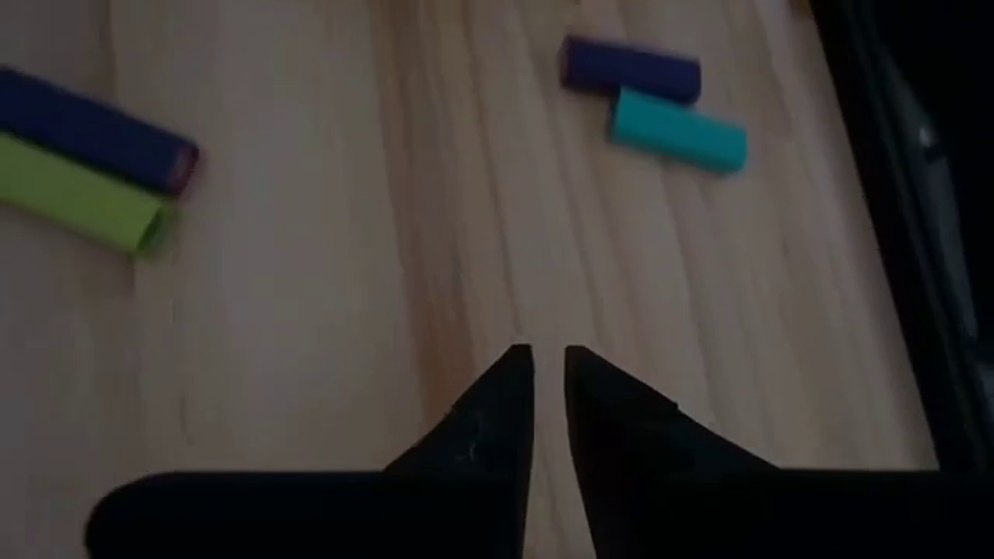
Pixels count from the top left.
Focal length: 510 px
Split the photo with one vertical cut so the teal oblong plastic block seen at 654,124 and the yellow-green block seen at 84,199 land in different parts: is the teal oblong plastic block seen at 654,124 in the right or left part? Answer: Right.
To centre the yellow-green block seen at 84,199 in the shot, which way should the camera pan, right or left? Answer: Left.
Which of right or left would make the claim 'the teal oblong plastic block seen at 654,124 isn't on the gripper's ___' a lie, judging by the camera view? Answer: Right.
